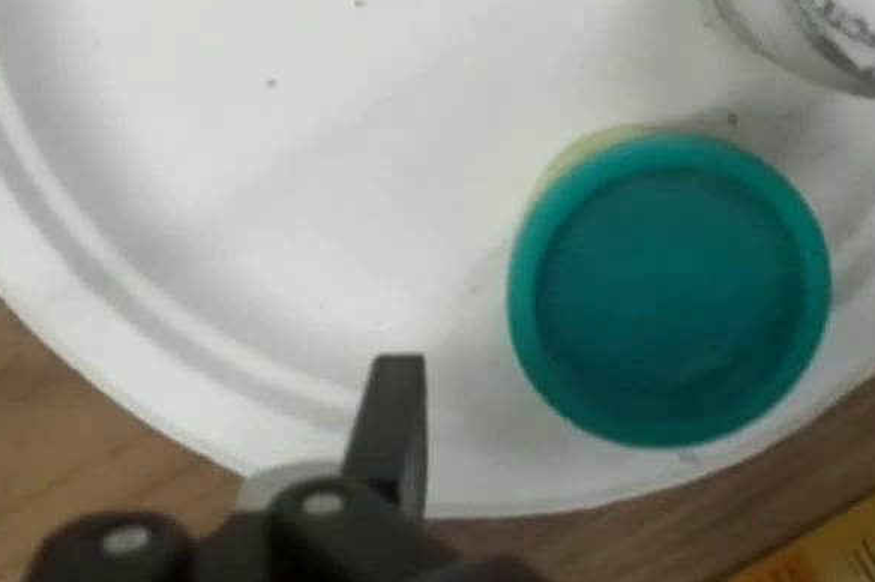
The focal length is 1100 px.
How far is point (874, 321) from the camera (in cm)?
21.2
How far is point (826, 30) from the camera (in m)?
0.13
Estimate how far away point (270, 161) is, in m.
0.21
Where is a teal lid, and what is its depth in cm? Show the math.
Pixel: (668, 288)
Edge pixels: (506, 291), (830, 291)
Span in pixels = 830 - 506 = 324 px
Real span ≈ 5.0 cm
Distance from the camera = focal length · real span / span in pixels = 1100 · 5.0 / 324 = 17.0 cm
